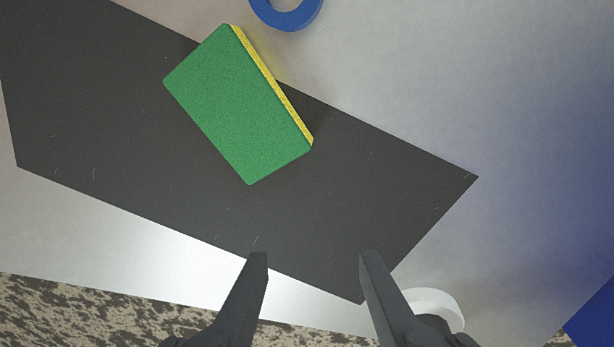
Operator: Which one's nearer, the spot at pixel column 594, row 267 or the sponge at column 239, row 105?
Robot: sponge at column 239, row 105
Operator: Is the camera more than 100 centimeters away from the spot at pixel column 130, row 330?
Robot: yes
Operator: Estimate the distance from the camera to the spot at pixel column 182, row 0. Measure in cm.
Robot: 18.4
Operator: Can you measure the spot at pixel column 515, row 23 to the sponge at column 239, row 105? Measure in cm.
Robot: 20.7
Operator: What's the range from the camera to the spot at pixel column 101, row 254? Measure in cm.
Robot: 33.6
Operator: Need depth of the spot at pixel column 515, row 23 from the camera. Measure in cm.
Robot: 16.7
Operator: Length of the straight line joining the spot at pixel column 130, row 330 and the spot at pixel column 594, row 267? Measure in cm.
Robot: 265.4
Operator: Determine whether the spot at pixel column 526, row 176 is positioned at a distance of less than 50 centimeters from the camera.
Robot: yes
